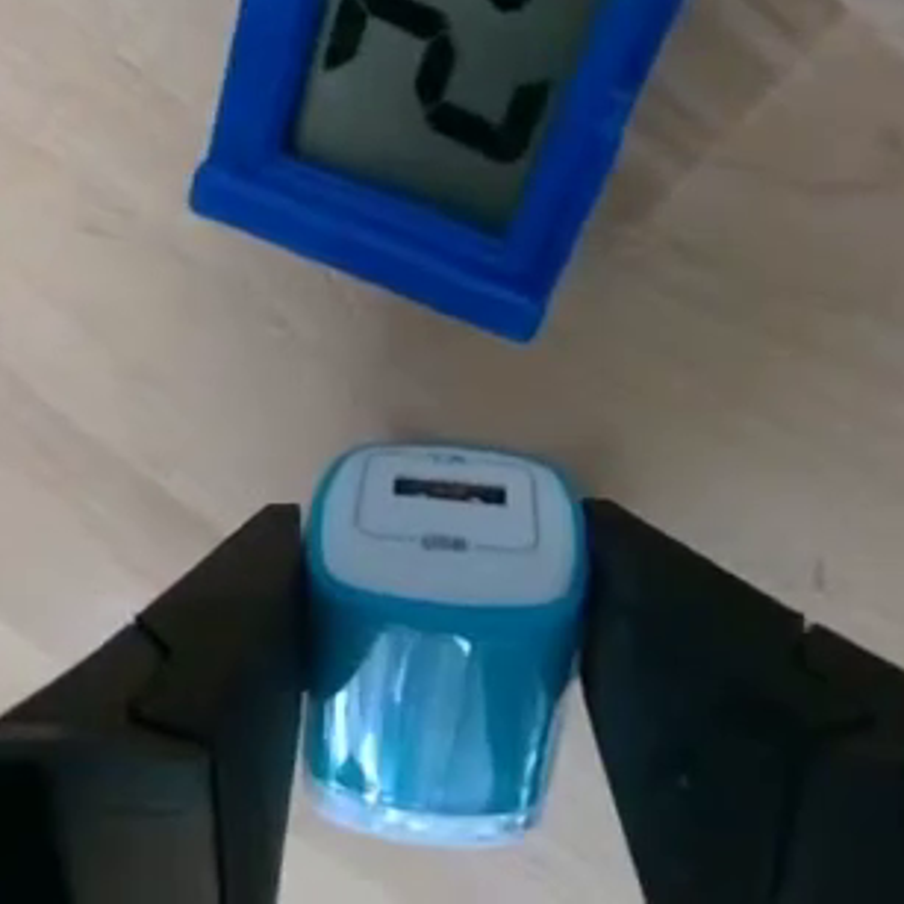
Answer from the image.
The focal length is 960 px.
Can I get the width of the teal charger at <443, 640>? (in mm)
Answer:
About 25 mm across.
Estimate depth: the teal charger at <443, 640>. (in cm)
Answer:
Maybe 8.7 cm.
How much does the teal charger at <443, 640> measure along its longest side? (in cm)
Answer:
around 4.0 cm
